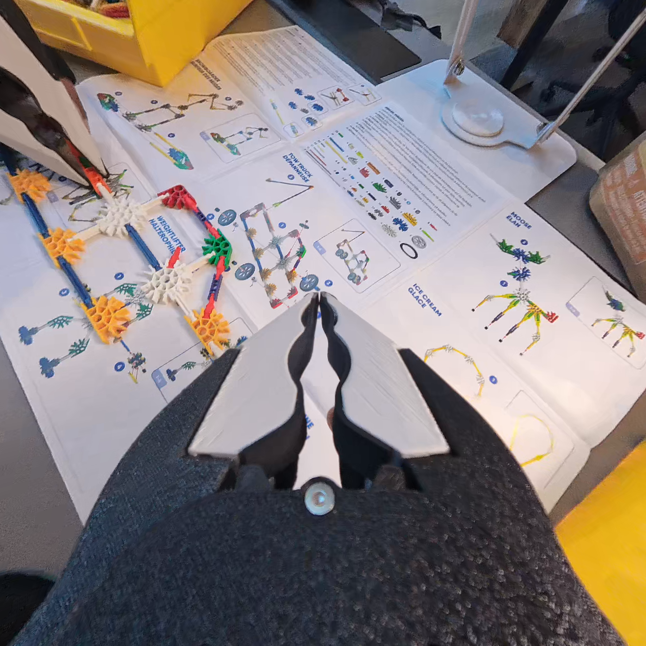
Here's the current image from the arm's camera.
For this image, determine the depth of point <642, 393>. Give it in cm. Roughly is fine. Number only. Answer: 22
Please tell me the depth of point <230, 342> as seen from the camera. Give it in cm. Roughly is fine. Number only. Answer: 21
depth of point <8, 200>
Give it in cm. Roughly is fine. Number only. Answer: 23
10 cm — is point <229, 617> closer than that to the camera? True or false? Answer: True.
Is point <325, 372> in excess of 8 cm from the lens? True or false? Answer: True.
